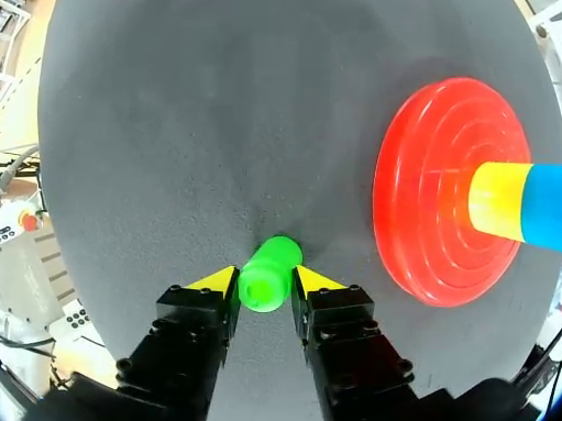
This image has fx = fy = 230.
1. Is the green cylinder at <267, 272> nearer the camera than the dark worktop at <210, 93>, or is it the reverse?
The green cylinder
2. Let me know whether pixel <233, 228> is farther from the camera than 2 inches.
Yes
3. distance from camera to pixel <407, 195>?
Approximately 11.0 centimeters
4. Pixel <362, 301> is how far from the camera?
Approximately 7.7 centimeters
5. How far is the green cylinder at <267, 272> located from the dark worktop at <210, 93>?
Approximately 11.1 centimeters
